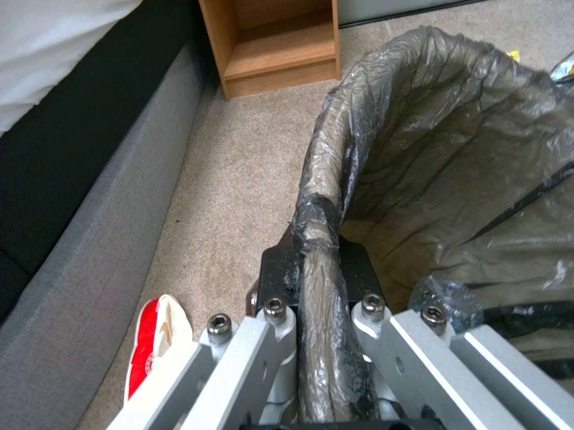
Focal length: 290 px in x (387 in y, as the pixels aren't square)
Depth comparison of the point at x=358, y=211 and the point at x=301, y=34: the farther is the point at x=301, y=34.
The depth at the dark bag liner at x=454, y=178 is 0.191 meters.
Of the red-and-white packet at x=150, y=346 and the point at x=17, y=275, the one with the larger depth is the red-and-white packet at x=150, y=346.
